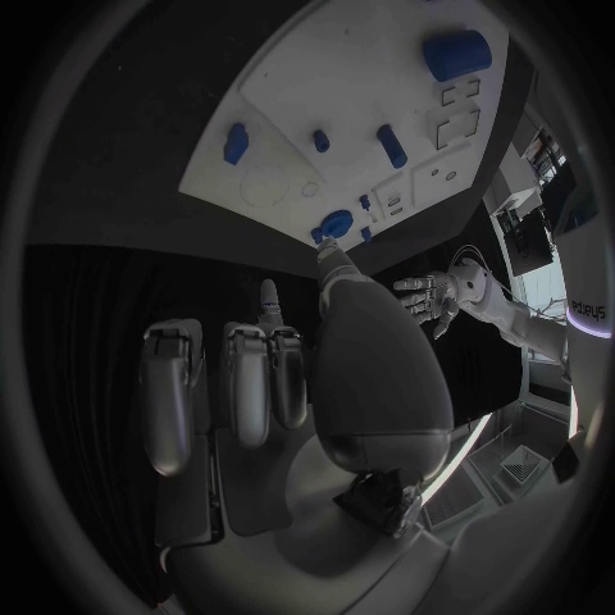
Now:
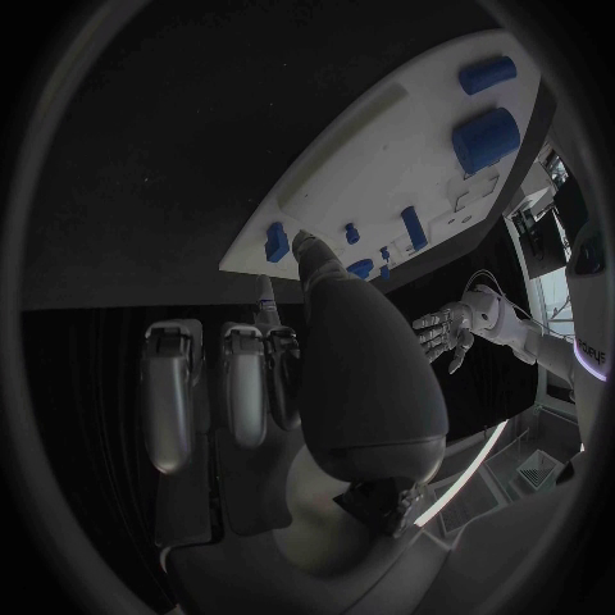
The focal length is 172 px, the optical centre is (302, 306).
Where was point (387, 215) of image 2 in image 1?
[362, 131]
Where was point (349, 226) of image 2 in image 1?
[318, 132]
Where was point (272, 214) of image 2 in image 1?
[233, 110]
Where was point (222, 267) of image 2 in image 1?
[181, 188]
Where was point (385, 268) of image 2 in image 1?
[366, 231]
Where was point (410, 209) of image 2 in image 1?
[387, 128]
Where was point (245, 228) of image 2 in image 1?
[205, 131]
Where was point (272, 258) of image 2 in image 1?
[229, 155]
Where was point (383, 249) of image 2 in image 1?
[363, 197]
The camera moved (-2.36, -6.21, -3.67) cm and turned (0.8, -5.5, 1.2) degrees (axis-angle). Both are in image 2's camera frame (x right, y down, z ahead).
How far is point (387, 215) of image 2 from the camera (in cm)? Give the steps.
Same point in image 1: (362, 131)
Lens distortion: too large to triangulate
Depth: about 16.8 cm
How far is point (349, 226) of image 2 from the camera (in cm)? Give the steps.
Same point in image 1: (318, 132)
Lens distortion: too large to triangulate
Depth: about 16.4 cm
